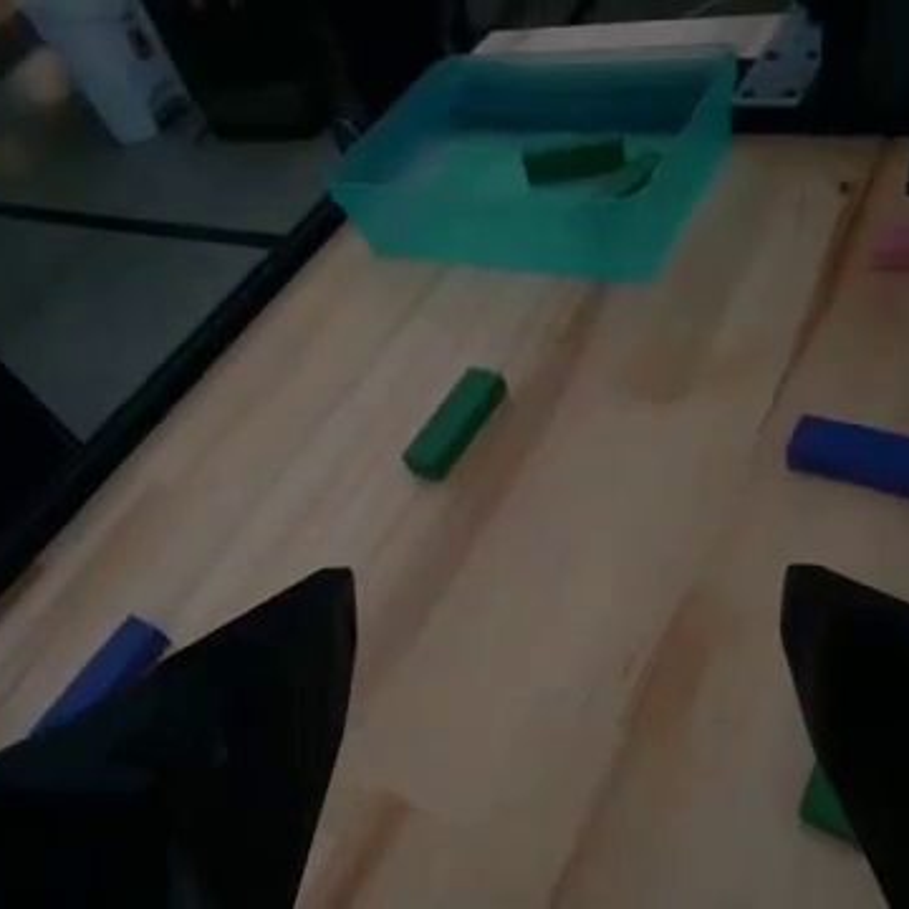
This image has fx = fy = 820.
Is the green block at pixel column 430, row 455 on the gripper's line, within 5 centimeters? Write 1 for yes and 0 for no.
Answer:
0
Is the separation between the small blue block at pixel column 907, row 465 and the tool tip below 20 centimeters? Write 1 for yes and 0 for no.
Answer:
0
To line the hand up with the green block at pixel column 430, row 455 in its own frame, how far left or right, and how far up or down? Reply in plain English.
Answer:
It's 4.8 centimeters left and 9.8 centimeters down in the gripper's frame.
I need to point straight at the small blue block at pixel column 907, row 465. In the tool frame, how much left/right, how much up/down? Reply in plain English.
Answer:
Move 17.7 centimeters right and 7.3 centimeters down.
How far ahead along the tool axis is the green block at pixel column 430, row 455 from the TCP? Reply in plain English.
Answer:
33.6 centimeters along the approach axis.
